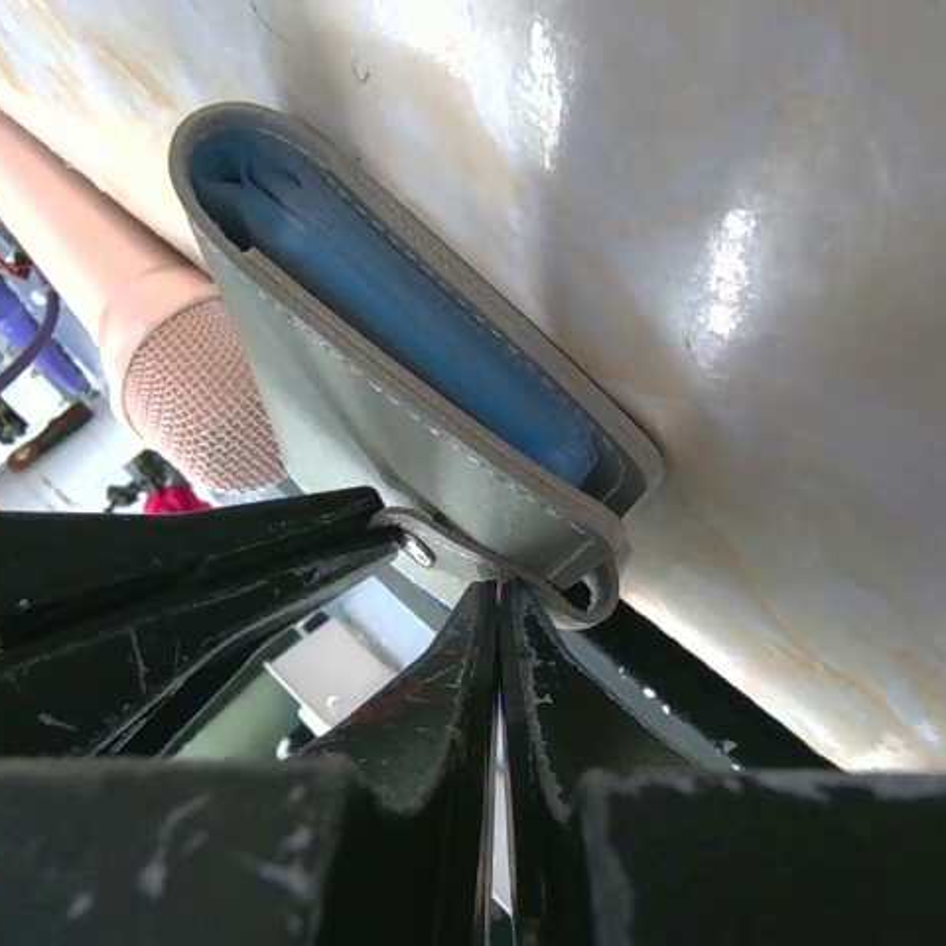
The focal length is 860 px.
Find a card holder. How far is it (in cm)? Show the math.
Location: (428, 403)
Edges: (175, 184), (616, 587)
Span in pixels = √((616 - 175)² + (587 - 184)²) = 597 px
Actual span ≈ 7.9 cm
Distance = focal length × actual span / span in pixels = 860 × 7.9 / 597 = 11.4 cm
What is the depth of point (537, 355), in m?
0.10
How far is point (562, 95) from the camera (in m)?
0.07
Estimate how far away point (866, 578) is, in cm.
9.1
